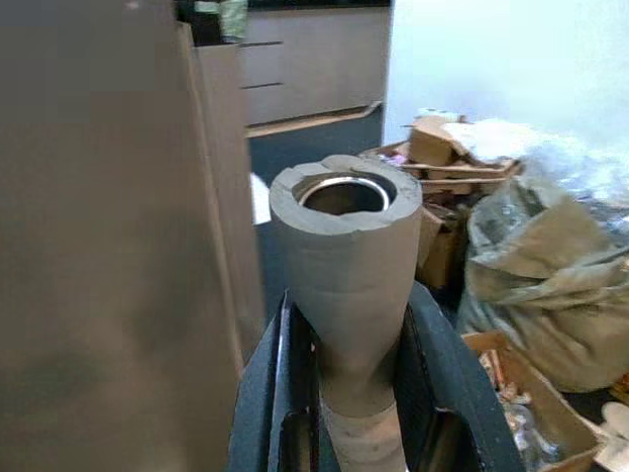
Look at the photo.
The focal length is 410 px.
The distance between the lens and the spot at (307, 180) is 0.077 m.
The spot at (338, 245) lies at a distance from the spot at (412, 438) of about 0.041 m.
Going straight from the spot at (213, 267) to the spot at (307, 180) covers 0.532 m.
